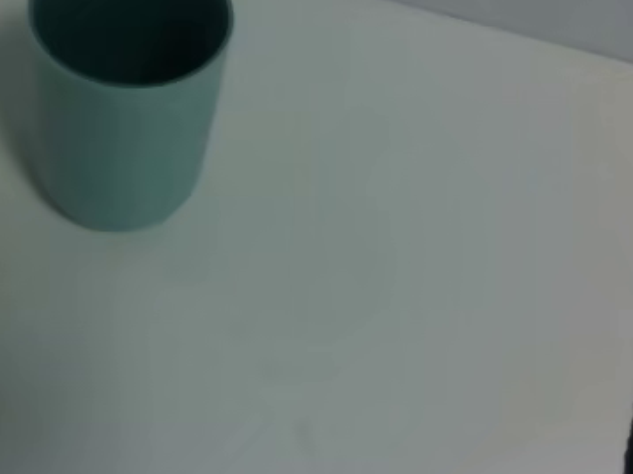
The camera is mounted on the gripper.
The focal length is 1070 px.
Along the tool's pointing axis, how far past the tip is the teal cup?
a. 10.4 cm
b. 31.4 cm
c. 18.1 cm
b
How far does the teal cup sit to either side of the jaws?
Left 0.7 cm.
